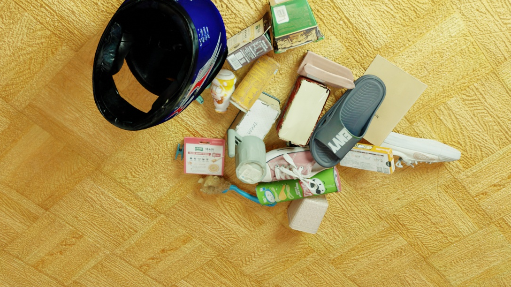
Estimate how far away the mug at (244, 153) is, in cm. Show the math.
Opposite edges: (247, 135), (247, 183)
Physical size parallel to the image plane ≈ 12.3 cm
Apparent size = 183 − 135 = 48 px
Focal length ≈ 430 px
Distance = focal length × physical size ÷ apparent size = 430 × 12.3 ÷ 48 = 110.2 cm
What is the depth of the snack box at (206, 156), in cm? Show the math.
Opposite edges: (183, 156), (224, 156)
Physical size parallel to the image plane ≈ 11.4 cm
Apparent size = 224 − 183 = 41 px
Distance = focal length × physical size ÷ apparent size = 430 × 11.4 ÷ 41 = 119.6 cm
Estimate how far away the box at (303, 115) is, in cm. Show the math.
Opposite edges: (317, 81), (288, 143)
Physical size parallel to the image plane ≈ 17.5 cm
Apparent size = √((317 − 288)² + (143 − 81)²) = 68 px
Distance = focal length × physical size ÷ apparent size = 430 × 17.5 ÷ 68 = 110.7 cm
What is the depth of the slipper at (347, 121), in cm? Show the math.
Opposite edges: (383, 81), (313, 158)
Physical size parallel to the image plane ≈ 25.9 cm
Apparent size = √((383 − 313)² + (158 − 81)²) = 104 px
Distance = focal length × physical size ÷ apparent size = 430 × 25.9 ÷ 104 = 107.1 cm
